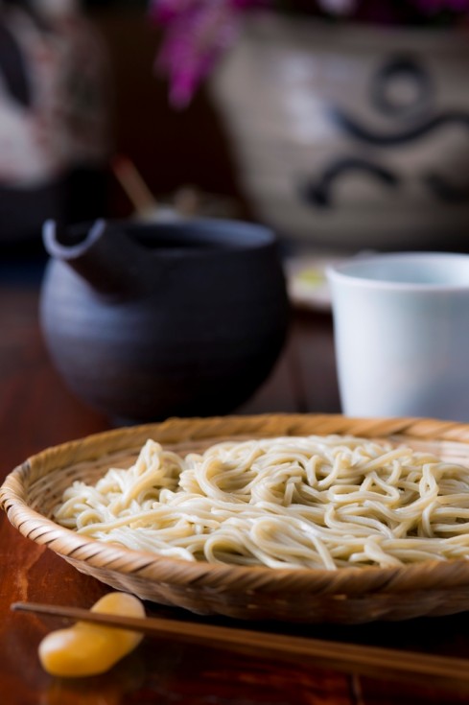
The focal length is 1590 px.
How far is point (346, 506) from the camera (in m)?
0.630
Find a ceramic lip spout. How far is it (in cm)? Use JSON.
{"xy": [101, 256], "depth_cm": 76.8}
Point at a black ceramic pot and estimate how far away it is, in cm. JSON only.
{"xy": [163, 314], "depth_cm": 79.5}
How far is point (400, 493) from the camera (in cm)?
64.3
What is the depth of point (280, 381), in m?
0.944
